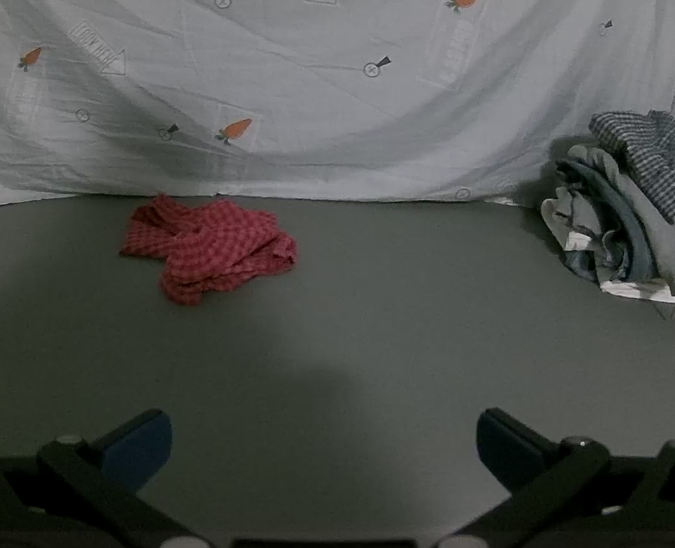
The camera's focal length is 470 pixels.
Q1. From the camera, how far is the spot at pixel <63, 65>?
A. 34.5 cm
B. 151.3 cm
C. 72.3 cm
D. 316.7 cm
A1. C.

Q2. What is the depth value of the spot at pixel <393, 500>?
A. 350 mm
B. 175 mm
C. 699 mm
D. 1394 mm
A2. A.

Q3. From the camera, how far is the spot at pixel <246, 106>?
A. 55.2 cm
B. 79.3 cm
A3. B.

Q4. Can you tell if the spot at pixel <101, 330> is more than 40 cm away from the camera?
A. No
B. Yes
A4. B.

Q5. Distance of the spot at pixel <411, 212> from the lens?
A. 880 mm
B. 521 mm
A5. A.

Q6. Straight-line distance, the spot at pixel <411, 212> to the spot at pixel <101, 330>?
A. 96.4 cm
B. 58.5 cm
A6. B.

